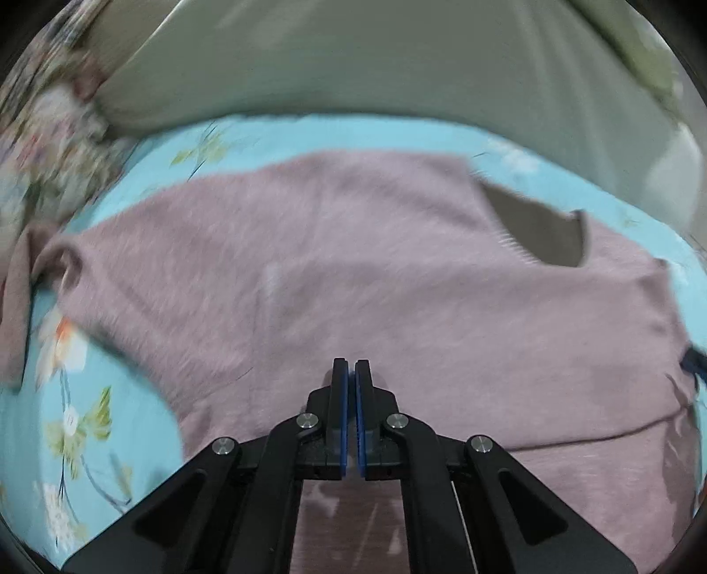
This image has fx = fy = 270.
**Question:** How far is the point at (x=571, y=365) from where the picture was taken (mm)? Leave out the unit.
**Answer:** 125

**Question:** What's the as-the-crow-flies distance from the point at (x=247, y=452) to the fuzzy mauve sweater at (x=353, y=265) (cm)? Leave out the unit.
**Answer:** 11.5

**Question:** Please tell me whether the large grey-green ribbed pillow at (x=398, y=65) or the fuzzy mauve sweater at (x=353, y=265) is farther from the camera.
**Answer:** large grey-green ribbed pillow

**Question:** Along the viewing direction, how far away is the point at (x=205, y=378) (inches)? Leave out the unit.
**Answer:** 4.7

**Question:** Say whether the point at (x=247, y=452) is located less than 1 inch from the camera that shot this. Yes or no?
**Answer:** No.

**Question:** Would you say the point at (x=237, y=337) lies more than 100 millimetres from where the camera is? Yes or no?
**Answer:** Yes.

